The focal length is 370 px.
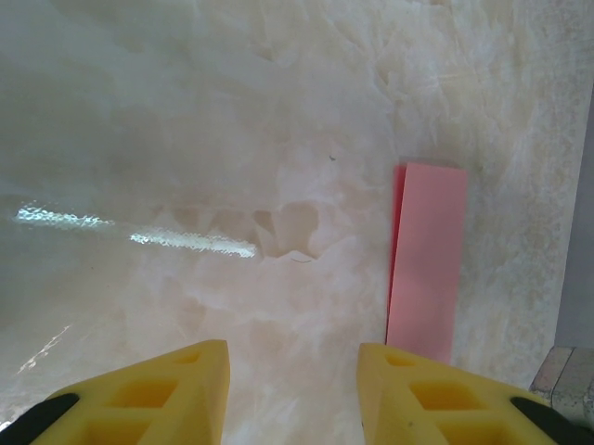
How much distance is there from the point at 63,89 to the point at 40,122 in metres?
0.01

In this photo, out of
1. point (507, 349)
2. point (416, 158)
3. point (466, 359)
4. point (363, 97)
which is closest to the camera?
point (363, 97)

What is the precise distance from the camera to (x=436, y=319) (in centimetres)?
28.3

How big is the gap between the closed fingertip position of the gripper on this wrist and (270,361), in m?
0.08

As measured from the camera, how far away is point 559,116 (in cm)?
46.5

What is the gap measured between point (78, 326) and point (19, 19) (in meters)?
0.09

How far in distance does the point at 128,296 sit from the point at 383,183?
0.504ft

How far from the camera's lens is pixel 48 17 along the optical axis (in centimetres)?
10.3

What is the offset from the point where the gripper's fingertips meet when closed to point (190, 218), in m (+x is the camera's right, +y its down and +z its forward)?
(-0.039, -0.037, 0.044)

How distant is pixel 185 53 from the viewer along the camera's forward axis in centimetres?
13.0

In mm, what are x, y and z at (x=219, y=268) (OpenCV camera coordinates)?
(-29, 17, 149)

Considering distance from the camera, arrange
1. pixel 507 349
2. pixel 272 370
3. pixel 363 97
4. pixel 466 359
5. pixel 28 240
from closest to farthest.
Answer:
pixel 28 240 → pixel 272 370 → pixel 363 97 → pixel 466 359 → pixel 507 349

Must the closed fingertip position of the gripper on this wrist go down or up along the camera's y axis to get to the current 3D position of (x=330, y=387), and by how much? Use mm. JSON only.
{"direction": "down", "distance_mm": 57}

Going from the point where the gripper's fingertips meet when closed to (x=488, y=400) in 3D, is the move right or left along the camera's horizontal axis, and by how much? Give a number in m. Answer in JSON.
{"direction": "right", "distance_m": 0.034}

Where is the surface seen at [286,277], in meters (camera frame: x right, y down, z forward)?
(-0.002, 0.025, 0.173)

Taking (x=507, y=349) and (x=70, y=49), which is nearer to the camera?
(x=70, y=49)

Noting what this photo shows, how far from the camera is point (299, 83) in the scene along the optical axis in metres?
0.17

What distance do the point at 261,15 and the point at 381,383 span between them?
14.5 centimetres

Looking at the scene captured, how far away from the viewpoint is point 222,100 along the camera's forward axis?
0.466 feet

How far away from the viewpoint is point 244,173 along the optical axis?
15.2 centimetres

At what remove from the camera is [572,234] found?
0.64 metres

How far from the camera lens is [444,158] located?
266 mm

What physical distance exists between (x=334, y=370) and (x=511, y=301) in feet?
0.98

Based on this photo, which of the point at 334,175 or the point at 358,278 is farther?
the point at 358,278

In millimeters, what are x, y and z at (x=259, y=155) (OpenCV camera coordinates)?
(-14, -30, 156)

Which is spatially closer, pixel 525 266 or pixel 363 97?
pixel 363 97

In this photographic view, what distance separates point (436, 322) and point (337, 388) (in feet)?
0.38
